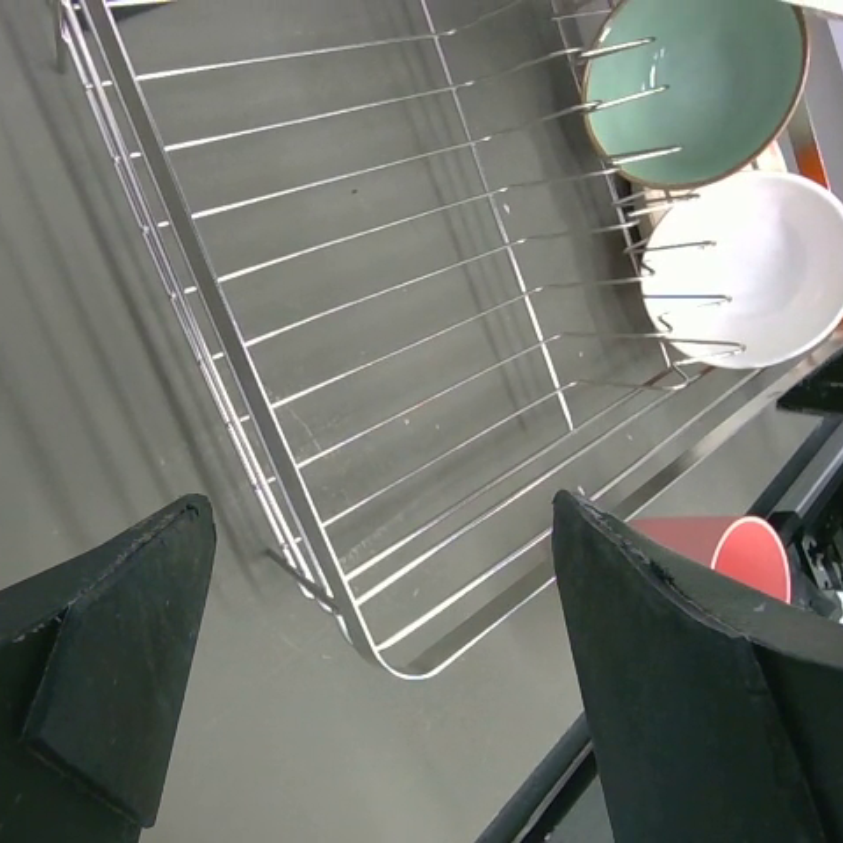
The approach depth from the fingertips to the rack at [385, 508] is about 5 inches.
